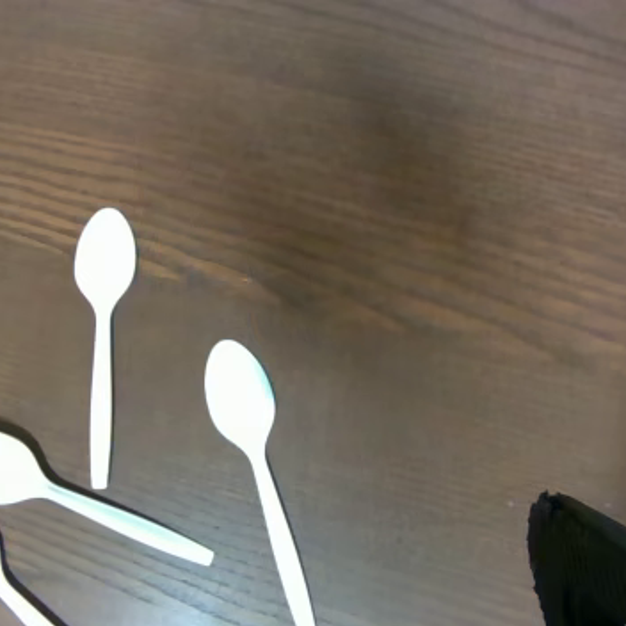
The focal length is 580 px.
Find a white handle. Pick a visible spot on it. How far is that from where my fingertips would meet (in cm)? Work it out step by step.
Where the fingertips would meet: at (245, 525), depth ≈ 9.5 cm
White handle: at (127, 523), depth ≈ 32.3 cm
Ahead = object depth - fingertip depth = 32.3 - 9.5 = 22.8 cm
Right of the fingertips ≈ -6.9 cm
Down from the fingertips ≈ 8.0 cm
Distance = √(ahead² + right² + down²) = √(22.8² + (-6.9)² + 8.0²) = 25.1 cm
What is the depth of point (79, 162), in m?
0.37
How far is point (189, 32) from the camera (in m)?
0.39
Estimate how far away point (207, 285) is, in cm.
34.9
